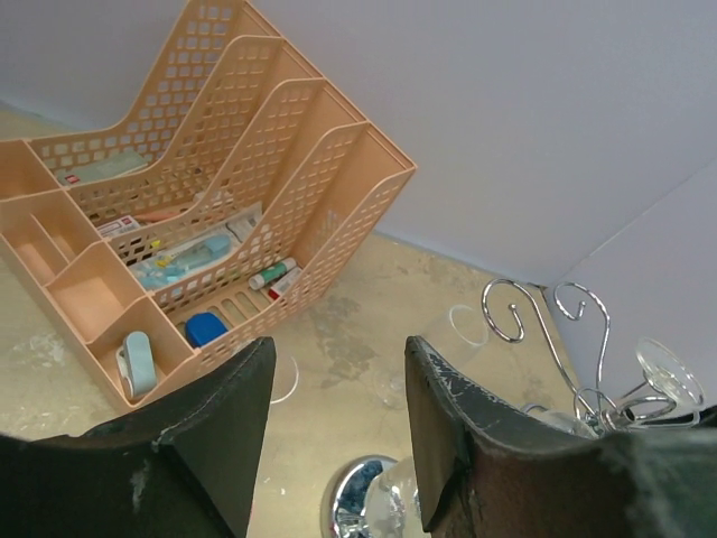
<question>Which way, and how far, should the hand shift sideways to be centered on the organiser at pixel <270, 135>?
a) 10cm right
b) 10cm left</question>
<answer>b) 10cm left</answer>
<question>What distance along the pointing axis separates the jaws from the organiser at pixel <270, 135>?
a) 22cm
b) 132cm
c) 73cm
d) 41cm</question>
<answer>d) 41cm</answer>
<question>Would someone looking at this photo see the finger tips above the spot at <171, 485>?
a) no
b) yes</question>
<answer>b) yes</answer>
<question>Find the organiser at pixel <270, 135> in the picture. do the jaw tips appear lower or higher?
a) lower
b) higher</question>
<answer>a) lower</answer>
